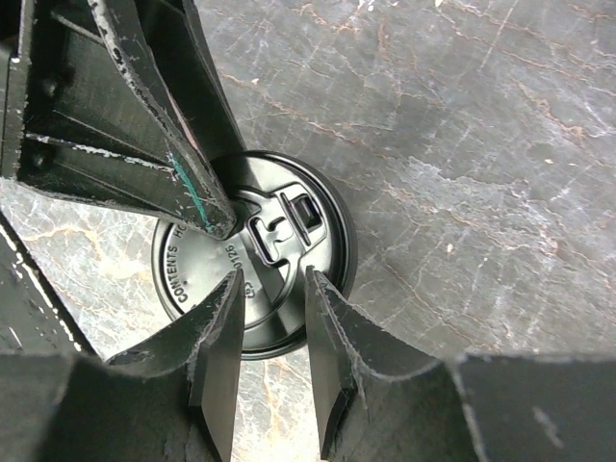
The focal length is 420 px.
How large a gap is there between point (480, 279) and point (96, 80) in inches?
8.62

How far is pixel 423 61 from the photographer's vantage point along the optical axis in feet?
0.879

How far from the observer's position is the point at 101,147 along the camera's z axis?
14.0 cm

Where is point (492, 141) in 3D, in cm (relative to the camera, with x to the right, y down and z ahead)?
(10.9, -5.3, 25.5)

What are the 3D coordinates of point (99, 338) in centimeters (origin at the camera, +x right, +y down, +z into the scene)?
(-14.9, 7.6, 28.5)

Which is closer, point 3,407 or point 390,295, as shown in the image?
point 3,407

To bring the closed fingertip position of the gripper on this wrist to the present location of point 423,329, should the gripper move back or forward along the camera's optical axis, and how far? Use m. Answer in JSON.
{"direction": "forward", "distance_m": 0.100}

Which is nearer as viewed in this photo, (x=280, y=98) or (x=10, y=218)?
(x=280, y=98)

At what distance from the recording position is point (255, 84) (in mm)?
286

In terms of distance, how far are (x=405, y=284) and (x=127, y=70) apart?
19.3 cm

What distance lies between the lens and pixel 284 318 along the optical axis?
0.529 ft

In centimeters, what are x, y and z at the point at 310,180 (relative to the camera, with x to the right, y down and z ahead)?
(0.1, -2.1, 17.1)

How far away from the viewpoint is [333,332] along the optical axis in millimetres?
90

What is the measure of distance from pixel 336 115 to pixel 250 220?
13.5 centimetres

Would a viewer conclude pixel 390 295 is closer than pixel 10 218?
Yes

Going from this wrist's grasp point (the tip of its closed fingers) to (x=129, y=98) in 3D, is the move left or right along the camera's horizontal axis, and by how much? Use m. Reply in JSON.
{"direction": "left", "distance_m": 0.047}

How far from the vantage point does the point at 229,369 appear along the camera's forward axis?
0.329 ft

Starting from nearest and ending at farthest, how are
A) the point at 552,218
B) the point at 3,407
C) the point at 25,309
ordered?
1. the point at 3,407
2. the point at 552,218
3. the point at 25,309

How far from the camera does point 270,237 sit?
16.5cm

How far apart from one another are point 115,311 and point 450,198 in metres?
0.237

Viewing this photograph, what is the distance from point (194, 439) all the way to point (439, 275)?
0.692 ft

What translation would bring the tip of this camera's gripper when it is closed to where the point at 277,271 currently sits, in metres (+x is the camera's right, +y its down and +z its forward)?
(0.000, -0.001, 0.014)

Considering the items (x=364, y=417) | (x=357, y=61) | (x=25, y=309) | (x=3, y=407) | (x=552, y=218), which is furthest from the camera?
(x=25, y=309)

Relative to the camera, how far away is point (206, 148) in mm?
185

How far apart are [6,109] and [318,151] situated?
182 millimetres

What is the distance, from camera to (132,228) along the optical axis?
0.290 metres

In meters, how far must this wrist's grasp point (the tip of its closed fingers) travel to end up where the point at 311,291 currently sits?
0.026
